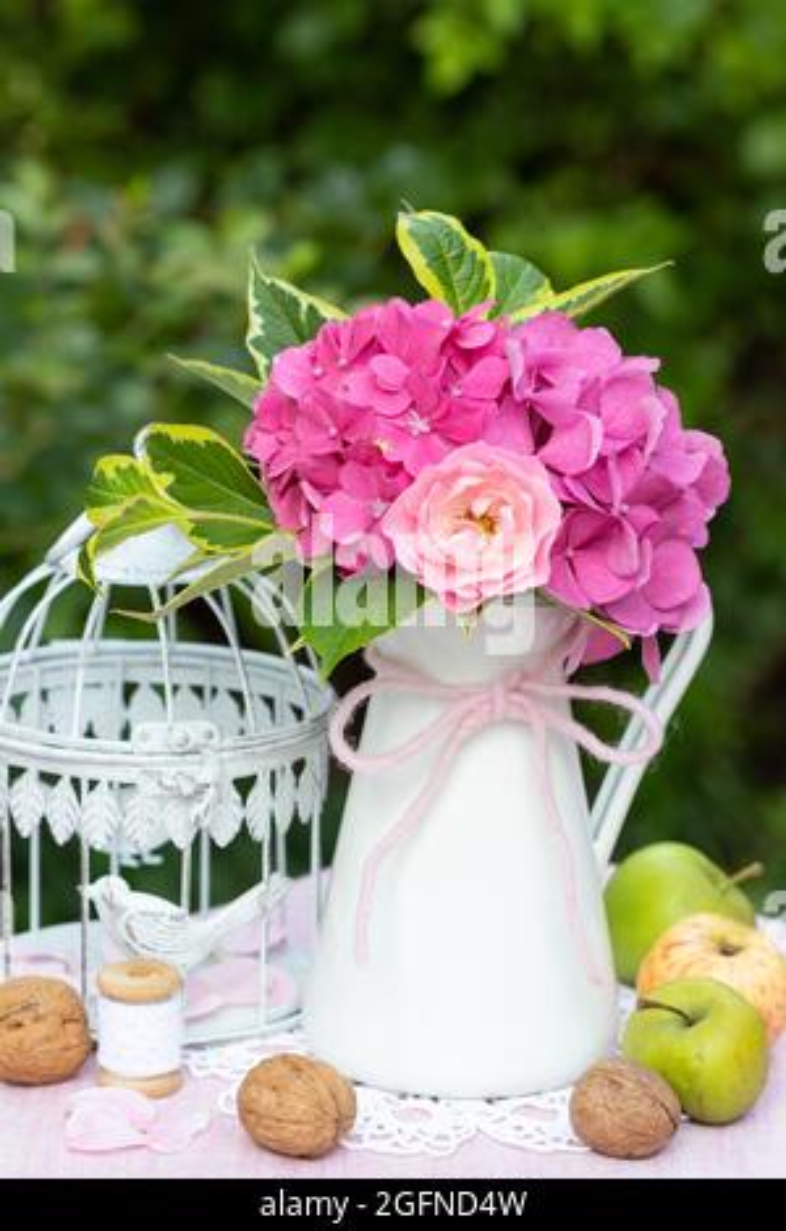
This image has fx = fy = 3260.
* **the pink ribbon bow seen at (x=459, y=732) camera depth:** 120 cm
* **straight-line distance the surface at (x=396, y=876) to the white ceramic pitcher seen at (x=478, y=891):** 3 cm
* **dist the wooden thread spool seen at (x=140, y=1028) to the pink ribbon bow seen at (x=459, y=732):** 16 cm
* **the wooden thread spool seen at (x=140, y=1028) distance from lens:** 120 cm
